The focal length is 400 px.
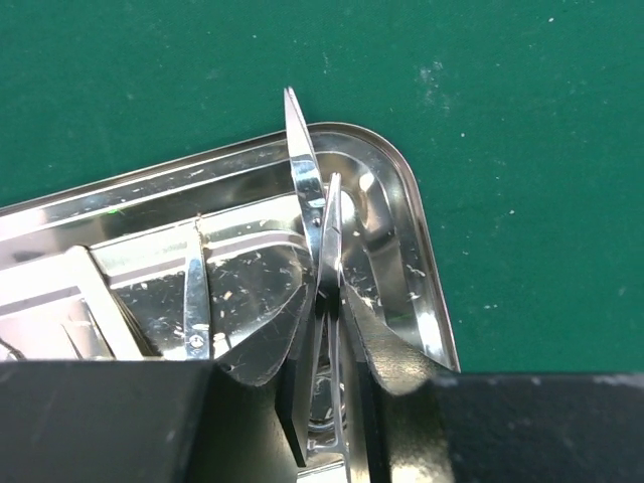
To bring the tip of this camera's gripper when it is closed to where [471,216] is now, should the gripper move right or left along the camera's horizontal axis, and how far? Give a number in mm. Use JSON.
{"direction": "right", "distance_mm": 58}

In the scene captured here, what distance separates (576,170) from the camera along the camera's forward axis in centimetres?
15.7

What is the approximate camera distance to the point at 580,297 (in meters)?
0.164

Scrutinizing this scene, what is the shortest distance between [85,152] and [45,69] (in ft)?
0.106

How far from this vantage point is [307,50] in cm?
14.7

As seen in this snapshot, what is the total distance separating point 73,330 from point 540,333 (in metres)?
0.193

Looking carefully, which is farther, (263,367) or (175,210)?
(175,210)

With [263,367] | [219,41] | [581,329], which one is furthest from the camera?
[581,329]

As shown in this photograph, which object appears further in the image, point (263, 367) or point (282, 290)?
point (282, 290)

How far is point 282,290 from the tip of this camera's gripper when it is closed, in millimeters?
21

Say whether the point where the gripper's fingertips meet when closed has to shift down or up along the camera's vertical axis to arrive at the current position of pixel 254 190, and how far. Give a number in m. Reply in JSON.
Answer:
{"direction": "up", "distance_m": 0.040}

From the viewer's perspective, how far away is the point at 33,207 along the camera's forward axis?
152mm

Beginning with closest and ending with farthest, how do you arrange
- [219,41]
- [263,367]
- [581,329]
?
[263,367], [219,41], [581,329]

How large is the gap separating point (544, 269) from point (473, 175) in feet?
0.163

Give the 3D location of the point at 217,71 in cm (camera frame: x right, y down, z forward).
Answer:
(-4.2, -6.6, 14.7)

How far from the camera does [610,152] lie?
0.156m

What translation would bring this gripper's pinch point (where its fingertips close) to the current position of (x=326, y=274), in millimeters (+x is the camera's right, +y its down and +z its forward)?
(0, -8, -3)

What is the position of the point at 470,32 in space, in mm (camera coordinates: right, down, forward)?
(53, -81, 148)

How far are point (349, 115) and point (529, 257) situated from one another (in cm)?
9.3

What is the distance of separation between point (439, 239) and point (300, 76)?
3.26 inches

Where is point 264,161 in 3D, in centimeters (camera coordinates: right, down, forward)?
(-2.5, -3.3, 15.1)

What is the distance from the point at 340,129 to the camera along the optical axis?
0.150 metres

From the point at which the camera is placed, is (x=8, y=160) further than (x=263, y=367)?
Yes

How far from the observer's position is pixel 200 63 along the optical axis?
147 mm

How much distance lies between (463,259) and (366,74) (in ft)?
0.267

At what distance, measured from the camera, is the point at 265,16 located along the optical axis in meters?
0.145

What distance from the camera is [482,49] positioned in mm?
149
